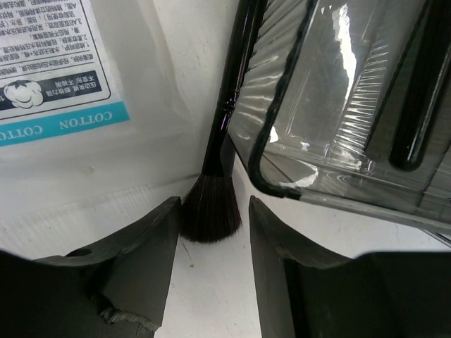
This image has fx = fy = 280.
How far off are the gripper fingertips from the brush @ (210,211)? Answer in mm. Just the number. 11
